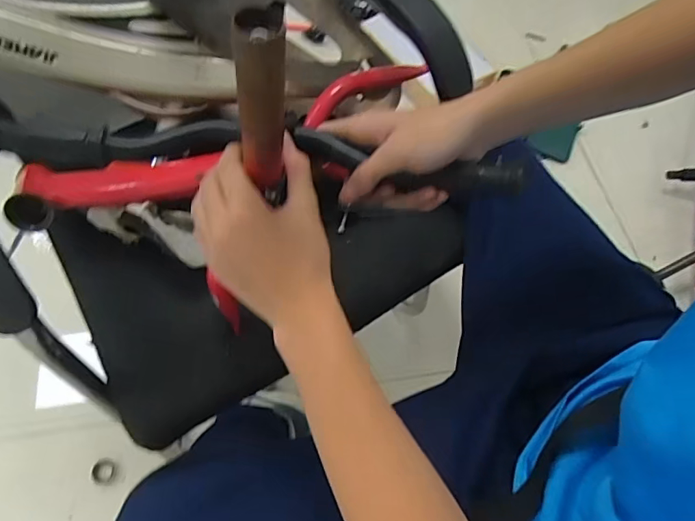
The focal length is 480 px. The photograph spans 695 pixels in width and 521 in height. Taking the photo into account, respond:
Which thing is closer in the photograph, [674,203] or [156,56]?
[156,56]

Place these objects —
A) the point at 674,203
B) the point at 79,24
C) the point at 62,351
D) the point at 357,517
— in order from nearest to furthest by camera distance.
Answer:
1. the point at 357,517
2. the point at 62,351
3. the point at 79,24
4. the point at 674,203

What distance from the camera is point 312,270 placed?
0.34 m

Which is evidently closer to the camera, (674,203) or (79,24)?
(79,24)

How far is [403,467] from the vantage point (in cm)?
31.0

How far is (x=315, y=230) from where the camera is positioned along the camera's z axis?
0.34 m

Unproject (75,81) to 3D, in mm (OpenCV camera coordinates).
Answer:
(-304, -199, 517)

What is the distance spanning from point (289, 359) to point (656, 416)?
0.24 meters

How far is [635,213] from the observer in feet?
4.39

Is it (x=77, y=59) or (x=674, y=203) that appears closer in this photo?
(x=77, y=59)

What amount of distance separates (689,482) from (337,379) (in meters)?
0.20

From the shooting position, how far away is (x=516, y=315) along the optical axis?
561mm

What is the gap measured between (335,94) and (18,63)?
35.1 centimetres

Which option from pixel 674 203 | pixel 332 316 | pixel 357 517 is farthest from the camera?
pixel 674 203

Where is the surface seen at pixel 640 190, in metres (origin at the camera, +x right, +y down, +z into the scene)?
(0.750, -0.179, 1.310)

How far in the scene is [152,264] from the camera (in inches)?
22.54

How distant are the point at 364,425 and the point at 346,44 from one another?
49.6 centimetres

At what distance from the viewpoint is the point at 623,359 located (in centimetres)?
47.9

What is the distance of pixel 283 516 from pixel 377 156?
0.34 meters

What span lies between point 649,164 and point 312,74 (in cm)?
104.5

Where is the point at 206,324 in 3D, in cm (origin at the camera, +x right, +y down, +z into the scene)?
(-16.2, 7.3, 53.8)

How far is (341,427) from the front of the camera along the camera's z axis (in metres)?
0.32

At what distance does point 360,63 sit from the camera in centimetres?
63.3
